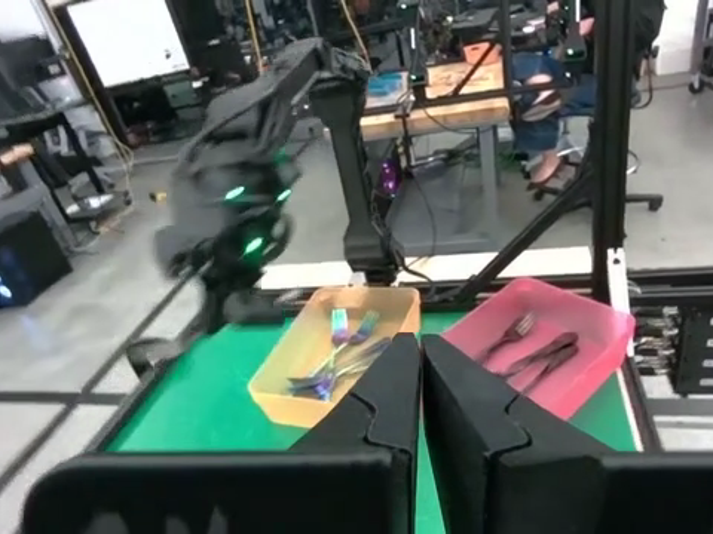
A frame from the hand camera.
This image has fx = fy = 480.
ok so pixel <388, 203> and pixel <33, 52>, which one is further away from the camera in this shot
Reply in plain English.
Of pixel <388, 203> and pixel <33, 52>, the more remote from the camera is pixel <33, 52>.

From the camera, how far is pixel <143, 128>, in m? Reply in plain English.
Pixel <143, 128> sits 5.54 meters from the camera.

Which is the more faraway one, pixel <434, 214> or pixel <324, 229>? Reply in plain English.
Depth comparison of pixel <434, 214> and pixel <324, 229>: the farther is pixel <324, 229>.

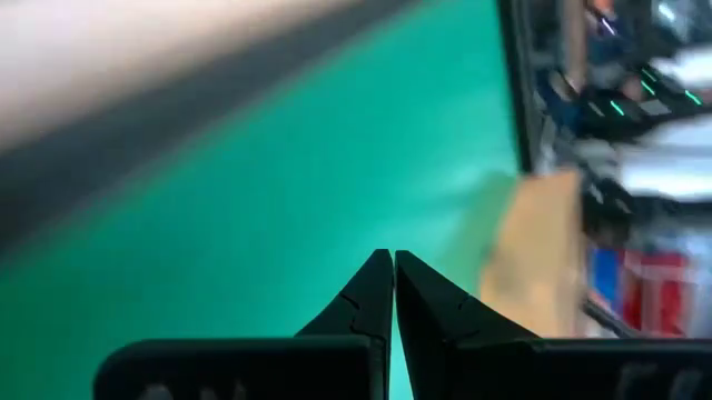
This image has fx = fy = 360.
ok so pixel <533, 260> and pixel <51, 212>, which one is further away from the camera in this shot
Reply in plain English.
Of pixel <533, 260> and pixel <51, 212>, the more remote from the camera is pixel <533, 260>.

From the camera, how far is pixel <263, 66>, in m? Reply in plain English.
Pixel <263, 66> sits 0.11 meters from the camera.

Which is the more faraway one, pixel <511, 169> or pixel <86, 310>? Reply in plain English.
Depth comparison of pixel <511, 169> and pixel <86, 310>: the farther is pixel <511, 169>.

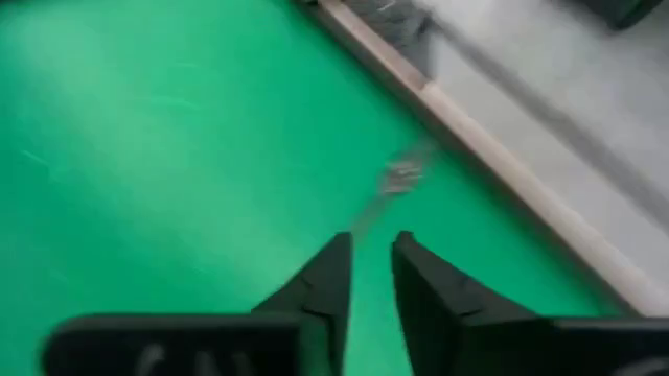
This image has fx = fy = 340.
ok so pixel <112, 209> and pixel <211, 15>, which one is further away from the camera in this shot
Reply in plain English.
Of pixel <112, 209> and pixel <211, 15>, the more remote from the camera is pixel <211, 15>.

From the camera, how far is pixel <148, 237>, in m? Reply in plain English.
Pixel <148, 237> sits 0.25 meters from the camera.

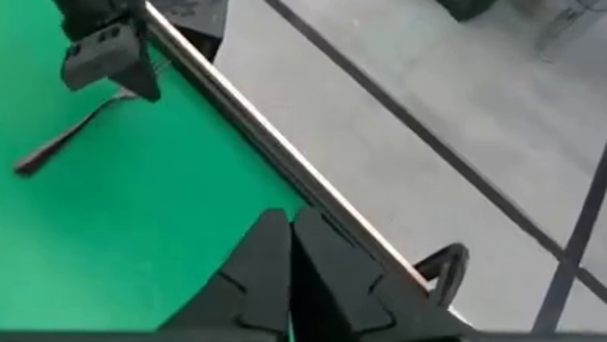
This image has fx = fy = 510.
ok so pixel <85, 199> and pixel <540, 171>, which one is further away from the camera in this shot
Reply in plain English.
Of pixel <85, 199> and pixel <540, 171>, the more remote from the camera is pixel <540, 171>.

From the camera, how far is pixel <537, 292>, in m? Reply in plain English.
Pixel <537, 292> sits 1.86 meters from the camera.

